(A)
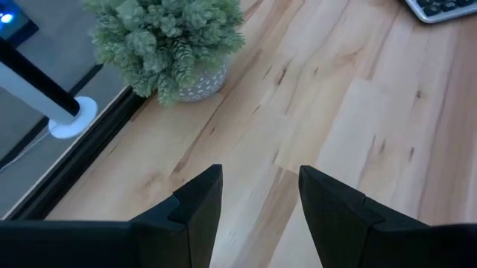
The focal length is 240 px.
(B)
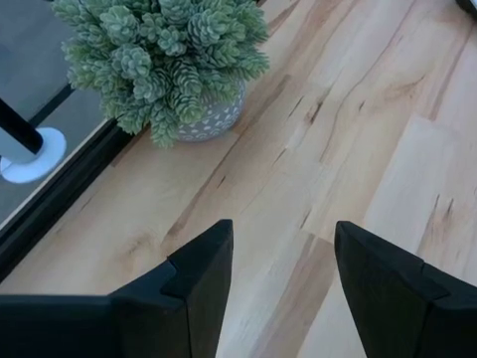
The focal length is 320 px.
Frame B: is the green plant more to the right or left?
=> left
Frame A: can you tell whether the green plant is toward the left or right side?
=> left
